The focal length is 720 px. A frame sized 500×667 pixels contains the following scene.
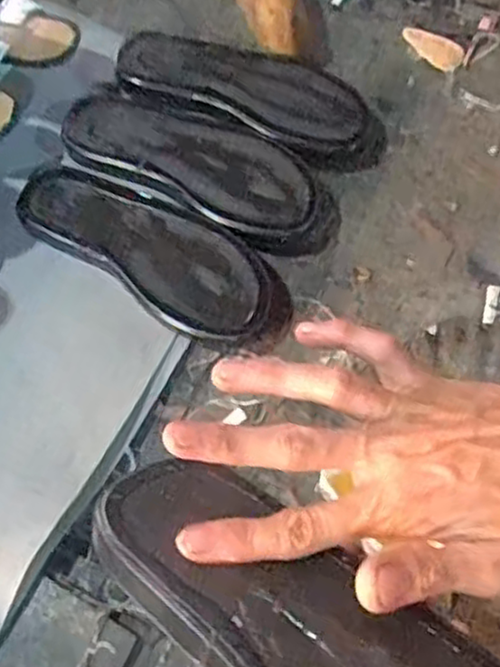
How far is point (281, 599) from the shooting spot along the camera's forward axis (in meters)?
0.28

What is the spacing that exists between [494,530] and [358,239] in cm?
42.5

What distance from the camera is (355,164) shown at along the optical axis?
2.314 ft

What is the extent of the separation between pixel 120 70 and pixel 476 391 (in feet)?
1.80

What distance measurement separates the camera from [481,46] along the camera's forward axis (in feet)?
2.59

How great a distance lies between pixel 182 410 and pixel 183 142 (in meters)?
0.26

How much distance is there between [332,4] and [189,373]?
0.47 metres

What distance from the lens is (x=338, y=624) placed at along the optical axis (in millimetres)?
276

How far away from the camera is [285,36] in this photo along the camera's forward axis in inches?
29.10

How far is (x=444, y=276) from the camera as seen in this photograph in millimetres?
658

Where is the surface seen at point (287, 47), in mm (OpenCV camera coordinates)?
(38, -285, 745)

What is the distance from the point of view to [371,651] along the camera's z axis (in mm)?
265

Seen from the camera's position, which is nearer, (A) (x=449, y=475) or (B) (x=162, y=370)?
(A) (x=449, y=475)

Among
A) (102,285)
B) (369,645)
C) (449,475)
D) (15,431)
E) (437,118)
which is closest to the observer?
(369,645)

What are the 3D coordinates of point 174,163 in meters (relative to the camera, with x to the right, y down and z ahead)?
(-0.069, -0.157, 0.684)

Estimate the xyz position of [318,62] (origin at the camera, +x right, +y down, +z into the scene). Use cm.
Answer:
(6.9, -26.8, 73.6)

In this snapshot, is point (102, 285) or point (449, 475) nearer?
point (449, 475)

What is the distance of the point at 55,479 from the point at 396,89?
50.9 cm

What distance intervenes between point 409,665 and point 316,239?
1.497 feet

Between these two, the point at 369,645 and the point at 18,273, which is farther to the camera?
the point at 18,273

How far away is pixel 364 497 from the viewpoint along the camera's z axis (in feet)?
0.98

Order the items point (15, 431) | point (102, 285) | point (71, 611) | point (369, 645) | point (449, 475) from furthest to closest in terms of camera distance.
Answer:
point (102, 285) → point (15, 431) → point (71, 611) → point (449, 475) → point (369, 645)

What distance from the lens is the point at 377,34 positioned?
0.79 meters
